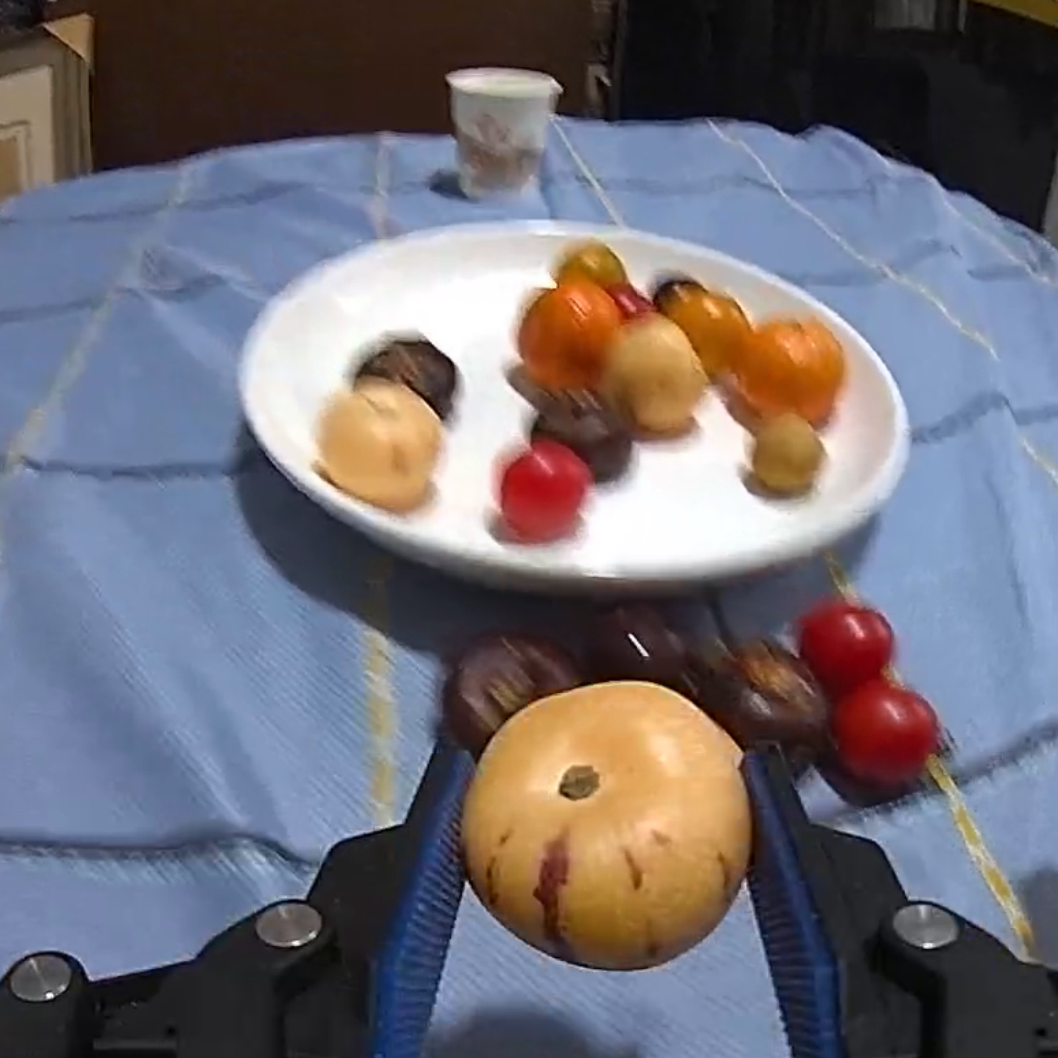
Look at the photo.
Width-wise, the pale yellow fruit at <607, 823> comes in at 4cm.
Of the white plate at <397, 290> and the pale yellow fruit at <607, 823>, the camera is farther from the white plate.
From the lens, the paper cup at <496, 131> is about 49cm away.
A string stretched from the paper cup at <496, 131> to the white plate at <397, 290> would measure 20cm.
